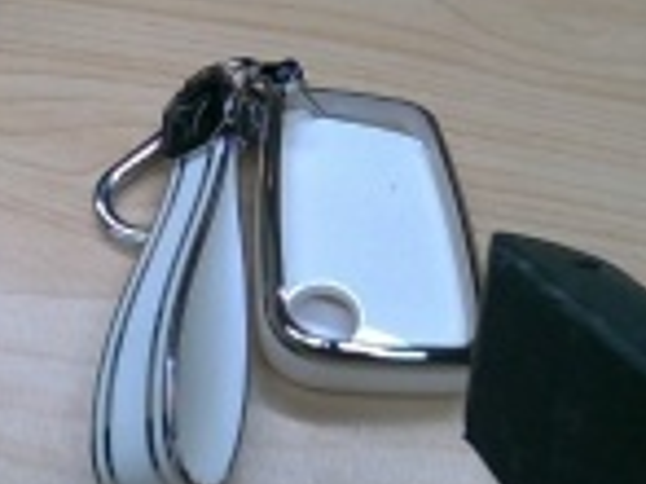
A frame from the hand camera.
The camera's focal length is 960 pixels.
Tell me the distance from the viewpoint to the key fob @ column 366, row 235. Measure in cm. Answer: 18.4 centimeters from the camera.
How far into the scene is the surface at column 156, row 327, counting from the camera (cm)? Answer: Close to 15.8 centimeters.
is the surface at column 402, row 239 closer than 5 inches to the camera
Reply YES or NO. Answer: NO.
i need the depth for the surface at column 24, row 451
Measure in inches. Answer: Approximately 6.4 inches.
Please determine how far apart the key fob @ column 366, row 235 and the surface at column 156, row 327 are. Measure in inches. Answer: Best guess: 1.8 inches.
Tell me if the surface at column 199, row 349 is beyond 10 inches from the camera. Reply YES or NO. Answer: NO.
